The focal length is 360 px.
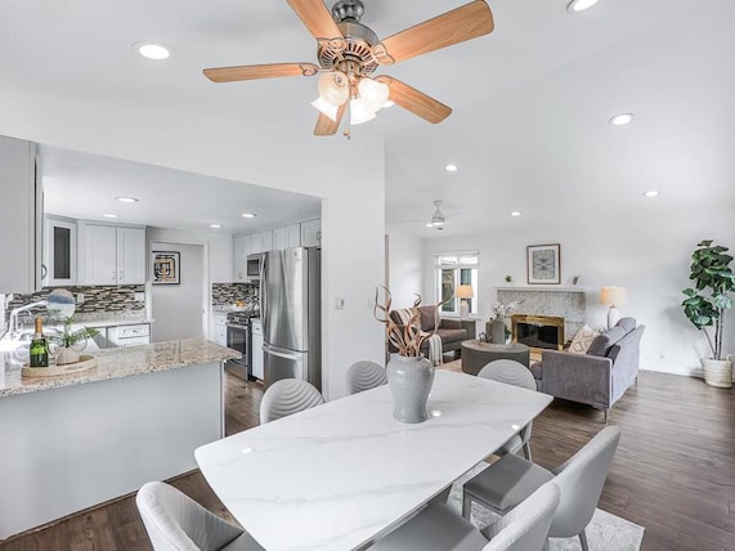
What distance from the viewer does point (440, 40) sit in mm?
1367

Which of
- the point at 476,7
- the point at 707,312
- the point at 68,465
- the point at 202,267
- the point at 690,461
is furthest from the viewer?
the point at 202,267

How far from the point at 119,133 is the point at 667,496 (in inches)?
159

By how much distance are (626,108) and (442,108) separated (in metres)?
2.25

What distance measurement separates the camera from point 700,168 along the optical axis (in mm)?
3789

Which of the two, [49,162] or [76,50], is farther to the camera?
[49,162]

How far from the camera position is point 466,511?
1.72m

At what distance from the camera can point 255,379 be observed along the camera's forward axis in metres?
4.85

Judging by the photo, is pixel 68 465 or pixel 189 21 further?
pixel 68 465

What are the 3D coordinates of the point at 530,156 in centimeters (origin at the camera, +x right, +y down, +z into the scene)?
(182, -132, 400)

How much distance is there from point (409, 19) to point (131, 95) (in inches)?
62.8

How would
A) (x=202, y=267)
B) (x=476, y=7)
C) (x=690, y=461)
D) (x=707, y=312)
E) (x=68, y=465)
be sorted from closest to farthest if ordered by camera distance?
(x=476, y=7) < (x=68, y=465) < (x=690, y=461) < (x=707, y=312) < (x=202, y=267)

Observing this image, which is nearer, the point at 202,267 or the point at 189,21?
the point at 189,21

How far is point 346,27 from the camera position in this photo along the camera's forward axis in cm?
153

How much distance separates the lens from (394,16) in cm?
171

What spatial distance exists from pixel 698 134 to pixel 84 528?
544 cm

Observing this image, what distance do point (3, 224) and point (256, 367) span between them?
330 cm

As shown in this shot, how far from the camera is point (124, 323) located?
456 centimetres

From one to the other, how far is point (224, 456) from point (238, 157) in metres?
2.05

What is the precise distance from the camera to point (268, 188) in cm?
288

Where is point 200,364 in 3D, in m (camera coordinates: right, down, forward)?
(-1.19, 0.64, 2.64)

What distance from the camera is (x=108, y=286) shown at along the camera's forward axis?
4975 millimetres

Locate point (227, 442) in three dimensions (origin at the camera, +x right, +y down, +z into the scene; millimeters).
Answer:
(-556, 663, 1471)
